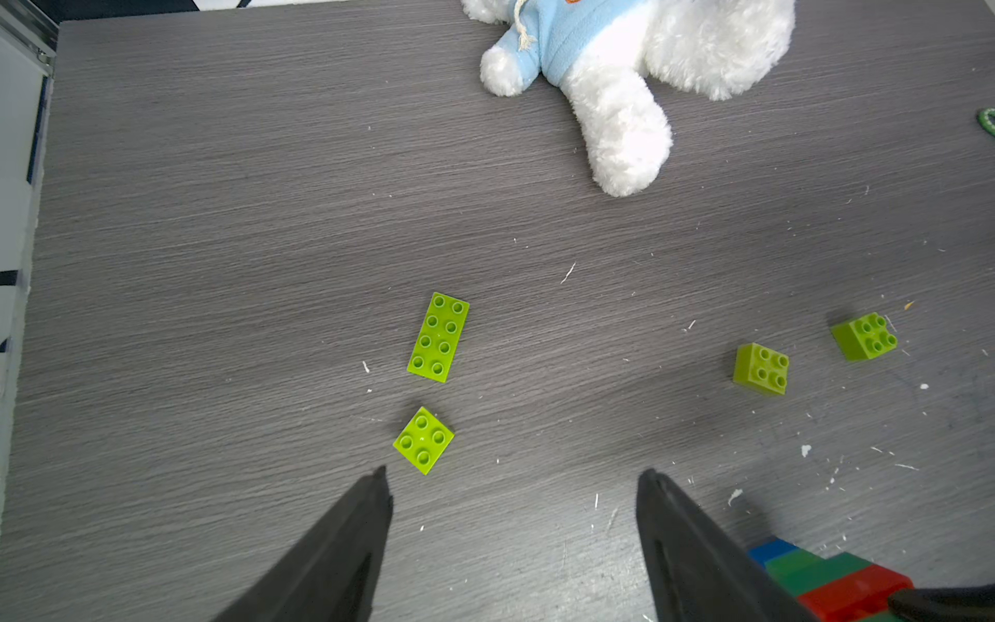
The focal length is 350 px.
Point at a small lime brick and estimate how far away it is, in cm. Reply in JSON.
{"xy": [423, 441], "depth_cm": 24.8}
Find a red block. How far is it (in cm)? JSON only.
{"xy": [840, 581], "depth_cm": 20.9}
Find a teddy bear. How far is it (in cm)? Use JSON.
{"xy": [646, 66], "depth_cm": 31.9}
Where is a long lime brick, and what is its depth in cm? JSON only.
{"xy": [439, 338], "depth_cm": 27.9}
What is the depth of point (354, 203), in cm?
31.6
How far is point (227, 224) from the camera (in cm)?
30.2
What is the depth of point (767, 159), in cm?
37.0
